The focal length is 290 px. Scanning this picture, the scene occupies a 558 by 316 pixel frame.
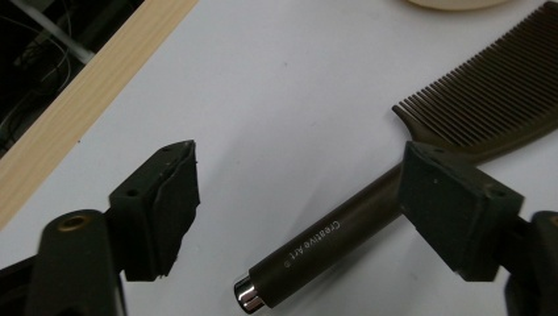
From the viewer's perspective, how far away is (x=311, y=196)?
0.147 metres

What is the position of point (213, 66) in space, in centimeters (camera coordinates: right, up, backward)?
(-4.6, 6.5, -20.3)

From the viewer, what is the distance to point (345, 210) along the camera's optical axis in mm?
115

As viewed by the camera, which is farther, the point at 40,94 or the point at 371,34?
the point at 40,94

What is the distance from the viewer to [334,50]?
0.179m

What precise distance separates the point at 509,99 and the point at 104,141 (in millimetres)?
246

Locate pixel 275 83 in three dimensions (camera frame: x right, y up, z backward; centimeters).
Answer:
(-0.2, 4.7, -18.2)

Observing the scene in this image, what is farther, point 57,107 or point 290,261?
point 57,107

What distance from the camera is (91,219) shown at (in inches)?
2.63

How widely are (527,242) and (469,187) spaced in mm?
15

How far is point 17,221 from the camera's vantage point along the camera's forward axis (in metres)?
0.195

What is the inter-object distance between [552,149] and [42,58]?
1.929m

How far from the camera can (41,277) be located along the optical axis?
2.05 inches

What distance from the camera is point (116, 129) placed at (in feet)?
0.670

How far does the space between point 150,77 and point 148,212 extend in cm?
17.7

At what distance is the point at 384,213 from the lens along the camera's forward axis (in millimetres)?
113

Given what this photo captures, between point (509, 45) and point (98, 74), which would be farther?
point (98, 74)
